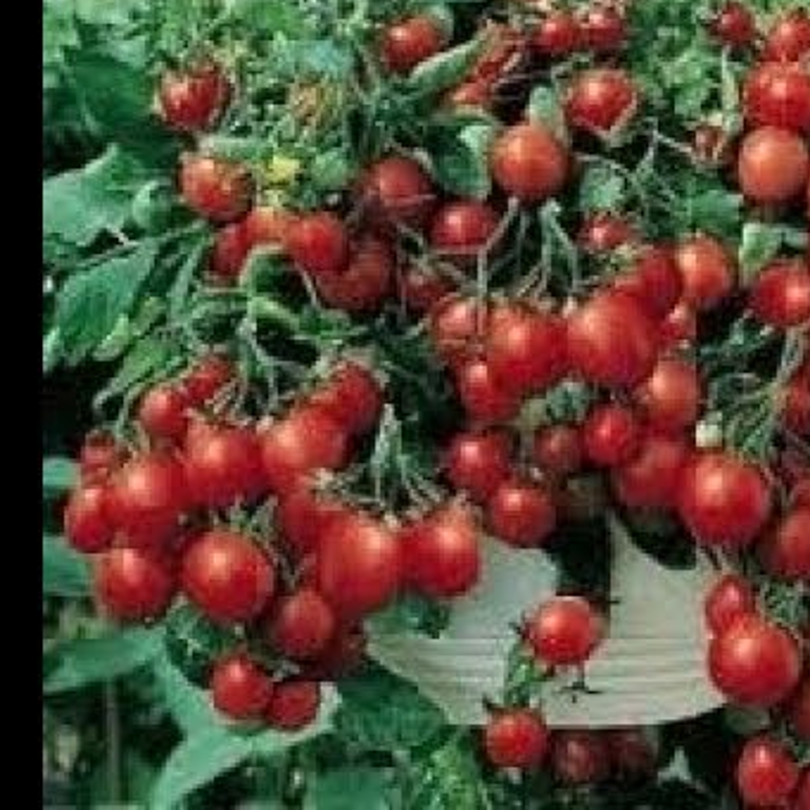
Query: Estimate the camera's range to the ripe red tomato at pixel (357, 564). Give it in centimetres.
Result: About 110.0 centimetres from the camera.
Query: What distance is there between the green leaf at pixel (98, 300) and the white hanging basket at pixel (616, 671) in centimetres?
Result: The distance is about 20.8 centimetres.
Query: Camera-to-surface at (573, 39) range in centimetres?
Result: Estimated at 119.6 centimetres.
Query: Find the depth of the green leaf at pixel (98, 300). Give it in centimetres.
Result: The camera is 123.9 centimetres from the green leaf at pixel (98, 300).
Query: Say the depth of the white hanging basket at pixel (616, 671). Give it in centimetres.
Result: Depth: 120.4 centimetres.
